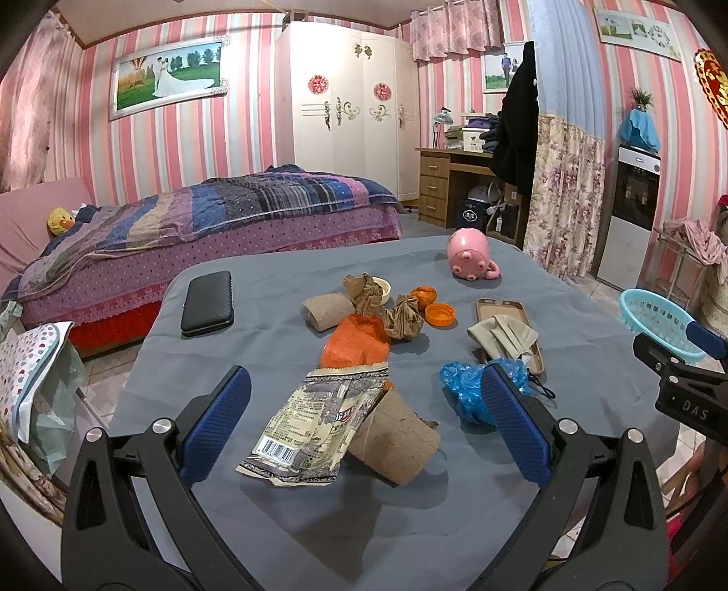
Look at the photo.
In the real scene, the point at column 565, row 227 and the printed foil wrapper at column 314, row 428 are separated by 1520 millimetres, point to point.
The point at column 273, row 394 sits 254 millimetres from the camera.
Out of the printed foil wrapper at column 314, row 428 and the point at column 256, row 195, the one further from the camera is the point at column 256, row 195.
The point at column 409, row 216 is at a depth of 2890 millimetres.
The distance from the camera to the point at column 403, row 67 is 2496 millimetres.
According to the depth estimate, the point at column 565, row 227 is 1168 millimetres from the camera.
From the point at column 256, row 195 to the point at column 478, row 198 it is 1929 millimetres.
